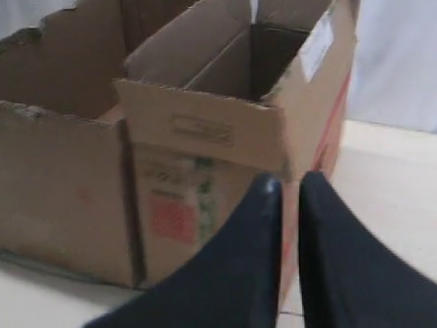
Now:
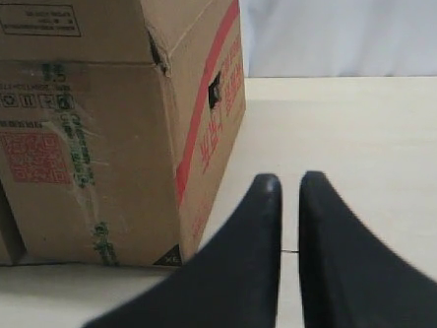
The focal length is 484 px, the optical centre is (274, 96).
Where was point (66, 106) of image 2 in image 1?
[206, 190]
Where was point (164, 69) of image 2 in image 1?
[289, 180]
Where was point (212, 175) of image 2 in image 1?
hidden
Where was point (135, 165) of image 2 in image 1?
hidden
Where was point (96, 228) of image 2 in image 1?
hidden
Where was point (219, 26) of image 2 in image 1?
[334, 104]
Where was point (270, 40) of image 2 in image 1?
[370, 90]
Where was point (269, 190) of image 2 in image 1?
on the gripper
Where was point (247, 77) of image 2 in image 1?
[345, 120]
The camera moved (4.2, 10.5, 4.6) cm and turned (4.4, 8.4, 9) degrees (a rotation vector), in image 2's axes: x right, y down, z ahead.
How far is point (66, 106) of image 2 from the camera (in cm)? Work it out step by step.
In image 1: (206, 190)
Lens distortion: small
Without the rotation = (206, 190) rotated by (-4.4, -8.4, -9) degrees = (149, 248)
Disparity in y = 248 − 106 = 142 px
Pixels from centre = 248 − 96 = 152 px
Depth = (focal length × move down − pixels from centre × move ahead) / disparity = (484 × 10.5 − 152 × 4.6) / 142 = (5082 − 699.2) / 142 = 4382.8 / 142 = 30.9 cm
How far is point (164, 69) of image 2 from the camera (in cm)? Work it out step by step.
In image 1: (289, 180)
Lens distortion: small
Without the rotation = (289, 180) rotated by (-4.4, -8.4, -9) degrees = (234, 221)
Disparity in y = 221 − 69 = 152 px
Pixels from centre = 221 − 96 = 125 px
Depth = (focal length × move down − pixels from centre × move ahead) / disparity = (484 × 10.5 − 125 × 4.6) / 152 = (5082 − 575) / 152 = 4507 / 152 = 29.7 cm
